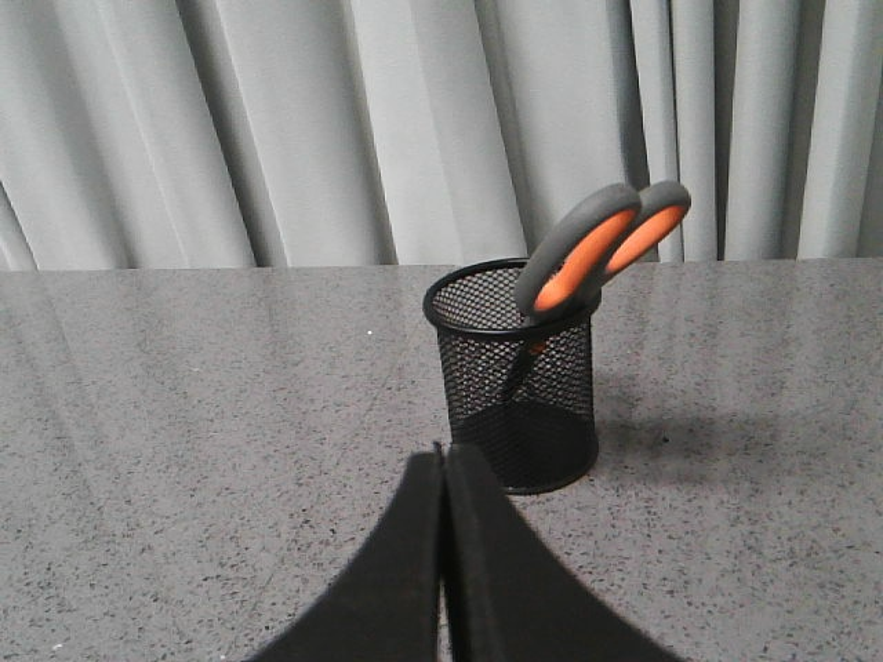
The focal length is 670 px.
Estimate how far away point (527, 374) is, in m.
0.312
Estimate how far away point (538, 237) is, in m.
0.650
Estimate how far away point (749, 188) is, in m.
0.558
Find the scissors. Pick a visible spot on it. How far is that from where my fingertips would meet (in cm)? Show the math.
Where the fingertips would meet: pixel (450, 500), depth ≈ 11.7 cm
Scissors: pixel (617, 224), depth ≈ 25.2 cm
Forward = object depth - fingertip depth = 25.2 - 11.7 = 13.5 cm
Right of the fingertips ≈ 6.3 cm
Down from the fingertips ≈ -6.6 cm
Distance = √(forward² + right² + down²) = √(13.5² + 6.3² + (-6.6)²) = 16.3 cm
